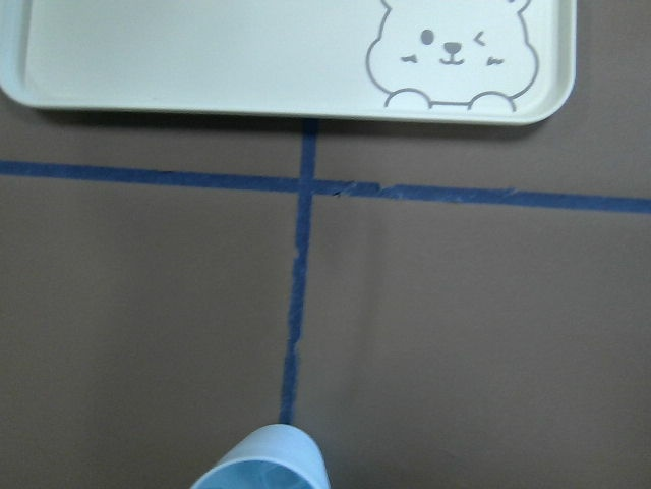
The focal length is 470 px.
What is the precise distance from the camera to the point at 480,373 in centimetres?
30.1

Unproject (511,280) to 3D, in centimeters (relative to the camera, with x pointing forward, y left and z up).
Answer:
(30.4, -11.9, -2.4)

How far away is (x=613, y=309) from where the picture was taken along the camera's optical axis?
0.301m

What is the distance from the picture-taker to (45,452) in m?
0.306

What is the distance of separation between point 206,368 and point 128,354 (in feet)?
0.173

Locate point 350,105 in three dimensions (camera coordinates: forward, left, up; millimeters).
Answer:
(312, -16, 91)

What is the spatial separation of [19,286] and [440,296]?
10.98 inches

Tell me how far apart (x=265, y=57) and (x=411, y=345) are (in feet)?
0.701

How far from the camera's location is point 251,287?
0.308 metres

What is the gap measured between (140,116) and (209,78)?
53 millimetres

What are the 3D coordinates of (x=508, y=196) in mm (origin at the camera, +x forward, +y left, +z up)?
(307, -118, 31)

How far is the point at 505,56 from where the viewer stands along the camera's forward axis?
0.311m

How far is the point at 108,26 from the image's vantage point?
32.2 cm

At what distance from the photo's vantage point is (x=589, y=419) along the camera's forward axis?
0.974 ft

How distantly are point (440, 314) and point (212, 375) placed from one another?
0.153m

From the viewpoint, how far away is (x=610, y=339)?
0.983 feet

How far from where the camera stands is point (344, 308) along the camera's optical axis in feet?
1.003

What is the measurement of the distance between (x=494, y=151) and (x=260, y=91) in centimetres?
16.0
